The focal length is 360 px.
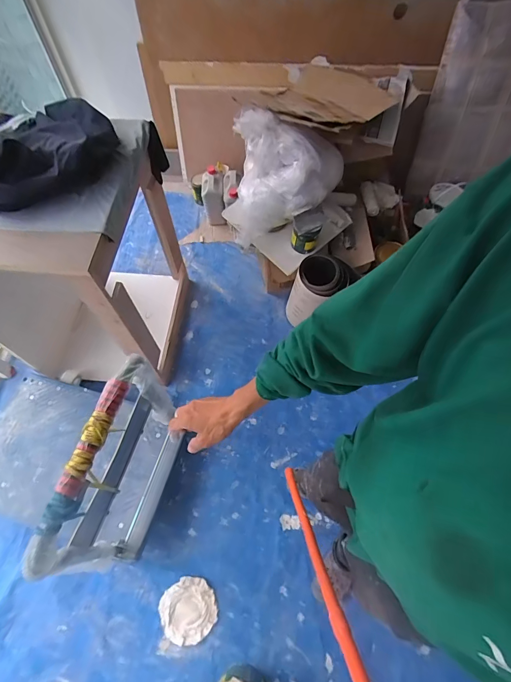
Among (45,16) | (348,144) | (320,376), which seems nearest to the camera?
(320,376)

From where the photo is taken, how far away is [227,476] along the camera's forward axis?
136.1cm

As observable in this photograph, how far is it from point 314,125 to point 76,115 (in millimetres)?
792

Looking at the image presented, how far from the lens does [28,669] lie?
1106mm

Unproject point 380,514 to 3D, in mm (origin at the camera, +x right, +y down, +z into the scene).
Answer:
(153, 212, 441)

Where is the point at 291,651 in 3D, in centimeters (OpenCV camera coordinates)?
(11.4, 97.6, 113.4)

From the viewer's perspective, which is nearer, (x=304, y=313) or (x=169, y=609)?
(x=169, y=609)

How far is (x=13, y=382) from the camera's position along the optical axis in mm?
1409

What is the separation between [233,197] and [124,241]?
609 mm

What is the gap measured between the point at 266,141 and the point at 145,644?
5.777 ft

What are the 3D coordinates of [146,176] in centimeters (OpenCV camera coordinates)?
(-35.8, -54.1, 118.6)

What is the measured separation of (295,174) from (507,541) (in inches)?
52.78

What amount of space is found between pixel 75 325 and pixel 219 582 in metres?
1.030

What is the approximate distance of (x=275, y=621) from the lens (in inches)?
46.27

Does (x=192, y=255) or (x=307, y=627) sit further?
(x=192, y=255)

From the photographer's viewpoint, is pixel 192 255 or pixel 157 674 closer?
pixel 157 674

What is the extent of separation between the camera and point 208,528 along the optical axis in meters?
1.289

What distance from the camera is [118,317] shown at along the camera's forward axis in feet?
3.421

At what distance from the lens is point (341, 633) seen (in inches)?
19.68

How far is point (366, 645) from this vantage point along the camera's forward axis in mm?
1113

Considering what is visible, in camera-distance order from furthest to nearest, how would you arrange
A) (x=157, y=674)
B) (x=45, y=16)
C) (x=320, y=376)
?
(x=45, y=16), (x=157, y=674), (x=320, y=376)

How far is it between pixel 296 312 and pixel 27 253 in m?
1.013

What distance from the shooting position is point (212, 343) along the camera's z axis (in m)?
1.632
